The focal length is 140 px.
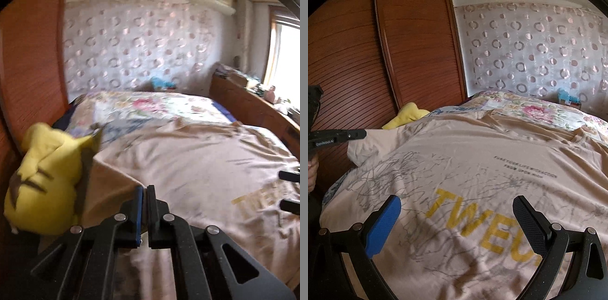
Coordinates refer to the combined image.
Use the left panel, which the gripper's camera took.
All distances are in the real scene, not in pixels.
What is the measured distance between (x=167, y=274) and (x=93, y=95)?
1.33 m

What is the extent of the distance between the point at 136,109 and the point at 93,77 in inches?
46.86

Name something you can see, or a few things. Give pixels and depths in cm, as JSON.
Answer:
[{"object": "yellow plush toy", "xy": [42, 175], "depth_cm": 31.0}]

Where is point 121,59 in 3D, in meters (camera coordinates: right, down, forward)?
(-0.364, -1.227, 1.622)

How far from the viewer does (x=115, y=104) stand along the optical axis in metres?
1.10

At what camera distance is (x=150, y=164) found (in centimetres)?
25.0

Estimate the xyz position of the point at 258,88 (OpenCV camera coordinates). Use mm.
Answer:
(1511, -871, 1416)

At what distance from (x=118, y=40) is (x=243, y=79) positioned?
170.8cm

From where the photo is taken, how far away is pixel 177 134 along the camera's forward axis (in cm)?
32.9

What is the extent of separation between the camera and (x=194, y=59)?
1.76m

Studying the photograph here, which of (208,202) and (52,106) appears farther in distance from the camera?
(52,106)

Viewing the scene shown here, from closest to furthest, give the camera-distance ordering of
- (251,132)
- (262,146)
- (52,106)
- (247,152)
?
(247,152)
(262,146)
(251,132)
(52,106)

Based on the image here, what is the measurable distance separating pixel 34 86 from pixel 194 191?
0.84m

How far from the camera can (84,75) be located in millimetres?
1643

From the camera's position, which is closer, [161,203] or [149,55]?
[161,203]

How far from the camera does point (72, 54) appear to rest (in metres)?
1.39

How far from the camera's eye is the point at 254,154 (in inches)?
12.46

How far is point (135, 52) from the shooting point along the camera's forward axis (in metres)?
1.60
